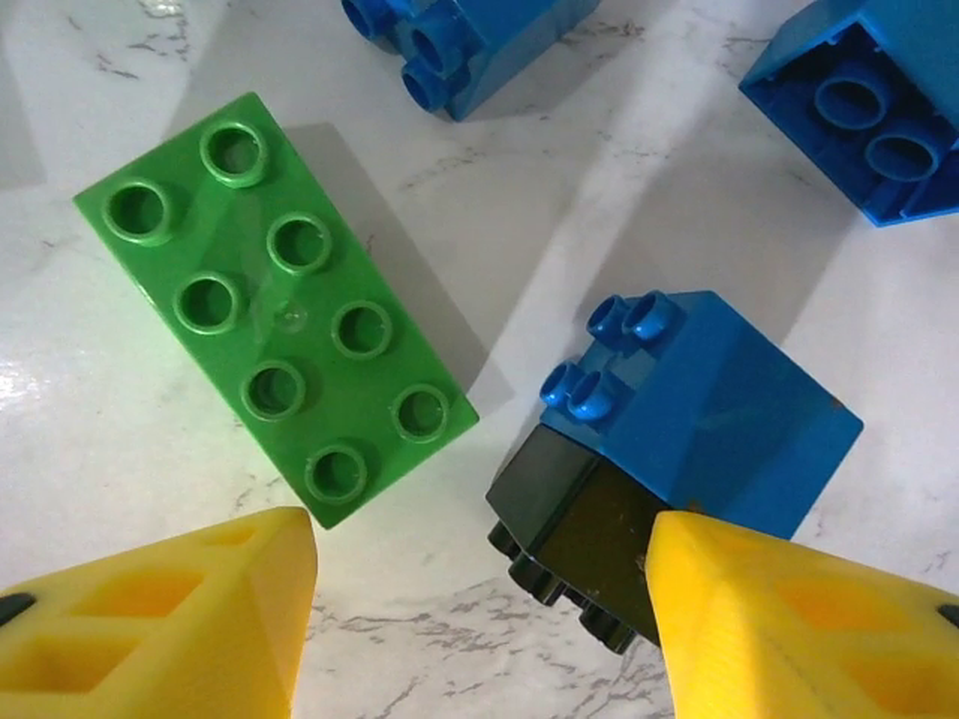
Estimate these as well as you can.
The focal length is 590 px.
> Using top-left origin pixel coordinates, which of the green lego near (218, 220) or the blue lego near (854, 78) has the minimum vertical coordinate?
the blue lego
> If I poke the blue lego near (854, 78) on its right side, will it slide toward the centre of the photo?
yes
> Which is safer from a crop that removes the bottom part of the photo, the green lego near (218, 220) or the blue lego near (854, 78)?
the blue lego
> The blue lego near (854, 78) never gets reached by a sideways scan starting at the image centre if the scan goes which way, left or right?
left
